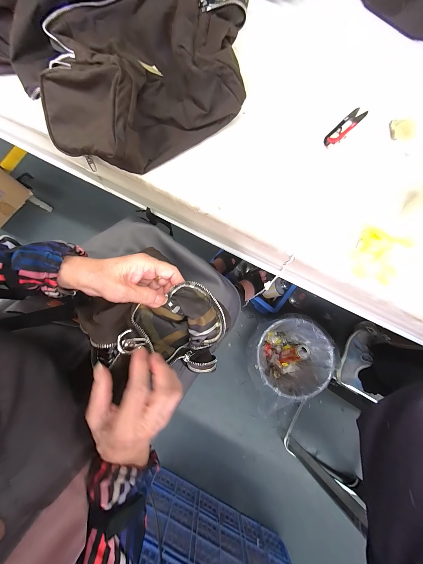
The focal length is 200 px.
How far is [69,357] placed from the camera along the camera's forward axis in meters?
0.298

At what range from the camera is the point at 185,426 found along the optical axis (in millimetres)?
835

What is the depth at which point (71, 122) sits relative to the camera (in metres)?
0.284

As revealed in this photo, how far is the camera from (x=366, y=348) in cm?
77.1

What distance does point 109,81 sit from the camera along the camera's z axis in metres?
0.252

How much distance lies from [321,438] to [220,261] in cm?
80.1

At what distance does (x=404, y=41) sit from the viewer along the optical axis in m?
0.371

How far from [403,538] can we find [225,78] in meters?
0.754

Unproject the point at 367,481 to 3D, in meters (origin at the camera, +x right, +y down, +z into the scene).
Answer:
(0.321, 0.410, 0.402)

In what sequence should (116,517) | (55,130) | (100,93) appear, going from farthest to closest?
(55,130)
(100,93)
(116,517)

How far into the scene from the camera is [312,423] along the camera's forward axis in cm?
81.0

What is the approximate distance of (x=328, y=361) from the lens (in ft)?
2.132

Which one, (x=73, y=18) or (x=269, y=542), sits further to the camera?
(x=269, y=542)

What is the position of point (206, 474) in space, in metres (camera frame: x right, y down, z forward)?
(-0.018, 0.734, 0.757)

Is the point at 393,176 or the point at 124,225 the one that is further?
the point at 124,225

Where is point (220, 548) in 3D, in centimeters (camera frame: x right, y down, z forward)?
(2.8, 76.2, 56.4)

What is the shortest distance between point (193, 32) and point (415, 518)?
77.7 cm

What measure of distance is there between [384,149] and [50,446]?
1.858 ft

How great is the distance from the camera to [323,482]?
0.548 meters

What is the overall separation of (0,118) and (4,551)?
21.71 inches

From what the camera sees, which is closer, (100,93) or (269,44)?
(100,93)

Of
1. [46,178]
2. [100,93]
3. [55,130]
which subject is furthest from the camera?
[46,178]

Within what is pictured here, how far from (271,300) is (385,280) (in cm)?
59.4
